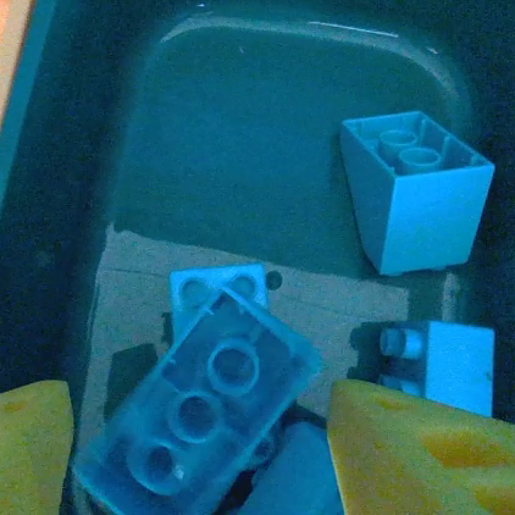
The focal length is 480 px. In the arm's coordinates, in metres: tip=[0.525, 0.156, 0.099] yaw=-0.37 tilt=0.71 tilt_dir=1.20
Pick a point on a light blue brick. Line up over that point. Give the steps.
Light blue brick: at (209, 398)
Where the gripper would land: (198, 389)
Offset right in the picture ≈ 0.003 m
Offset up in the picture ≈ -0.002 m
Picture right, in the arm's axes = (cos(yaw), sin(yaw)) = (cos(-0.37), sin(-0.37)) = (0.932, -0.362)
Picture up, in the arm's axes = (-sin(yaw), cos(yaw)) = (0.362, 0.932)
Move = offset right × picture right + offset up × picture up = 0.003 × (0.932, -0.362) + (-0.002) × (0.362, 0.932) = (0.002, -0.003) m
Goal = tip + move = (0.525, 0.156) + (0.002, -0.003) = (0.527, 0.153) m
Length of the move = √(0.002² + (-0.003)²) = 0.004 m
Lined up already (within 0.02 m)? 0.004 < 0.02, so yes
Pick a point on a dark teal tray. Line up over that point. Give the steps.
Dark teal tray: at (81, 114)
Where the gripper would land: (198, 389)
Offset right in the picture ≈ -0.038 m
Offset up in the picture ≈ 0.087 m
Picture right, in the arm's axes = (cos(yaw), sin(yaw)) = (cos(-0.37), sin(-0.37)) = (0.932, -0.362)
Picture up, in the arm's axes = (-sin(yaw), cos(yaw)) = (0.362, 0.932)
Move = offset right × picture right + offset up × picture up = -0.038 × (0.932, -0.362) + 0.087 × (0.362, 0.932) = (-0.004, 0.095) m
Goal = tip + move = (0.525, 0.156) + (-0.004, 0.095) = (0.521, 0.251) m
Length of the move = √((-0.004)² + 0.095²) = 0.095 m
Lined up already (within 0.02 m)? 0.095 ≥ 0.02, so no
